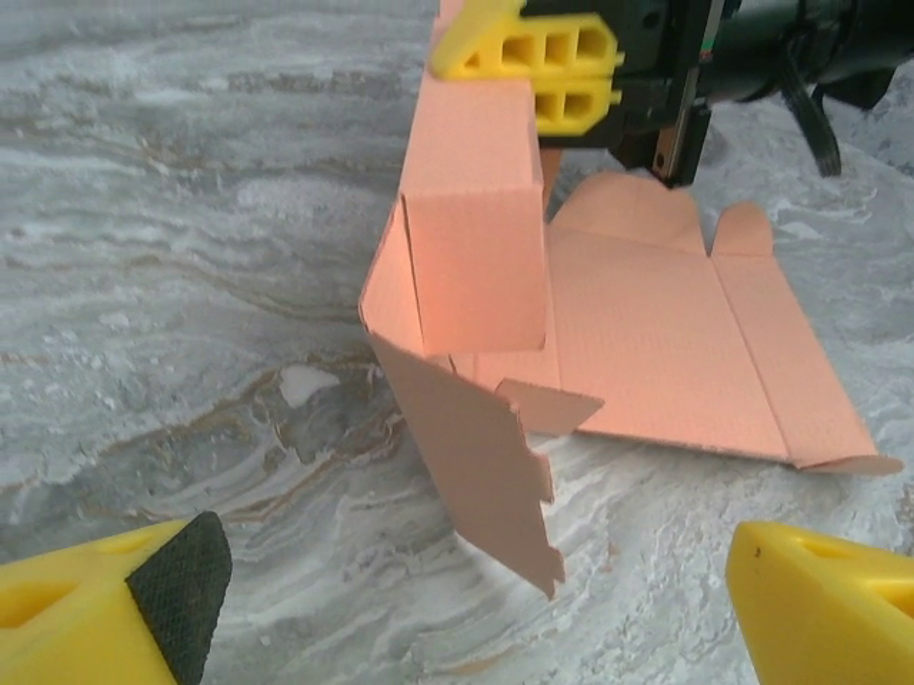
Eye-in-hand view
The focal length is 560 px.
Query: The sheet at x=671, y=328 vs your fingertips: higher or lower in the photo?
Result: Higher.
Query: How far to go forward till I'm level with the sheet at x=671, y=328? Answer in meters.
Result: 0.190 meters.
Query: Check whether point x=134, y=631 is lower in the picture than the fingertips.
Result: Yes.
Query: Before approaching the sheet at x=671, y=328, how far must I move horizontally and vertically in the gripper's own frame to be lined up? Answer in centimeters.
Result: Right: 10.1 centimeters; down: 4.3 centimeters.
